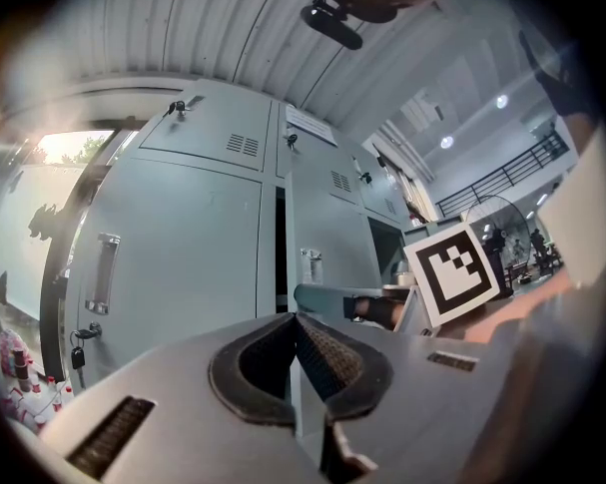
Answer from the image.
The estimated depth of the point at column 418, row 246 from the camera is 0.103 m.
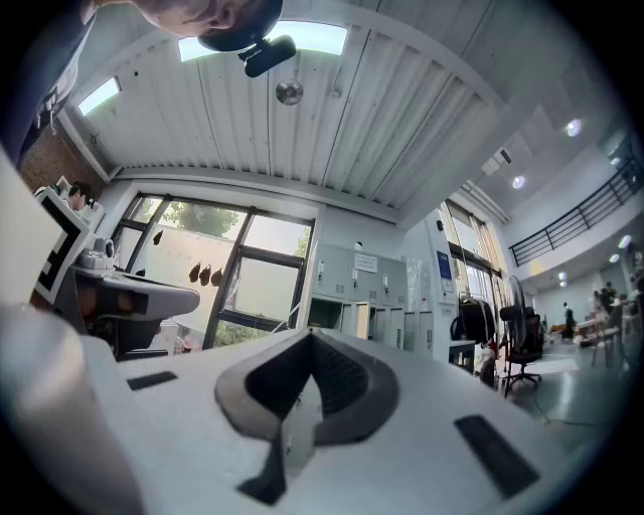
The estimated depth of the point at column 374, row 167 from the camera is 1.602 m.
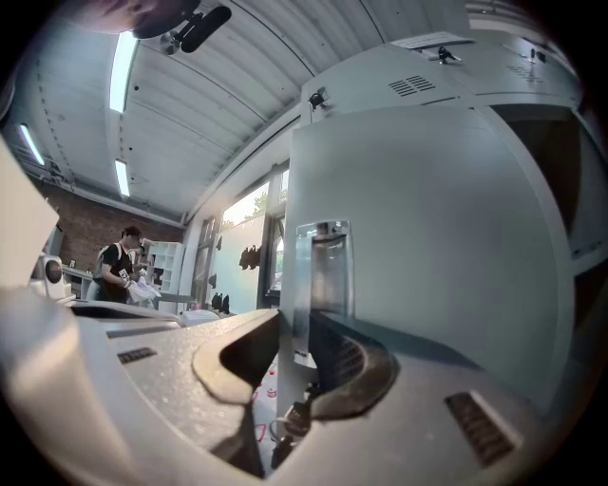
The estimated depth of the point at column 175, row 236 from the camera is 3.170 m.
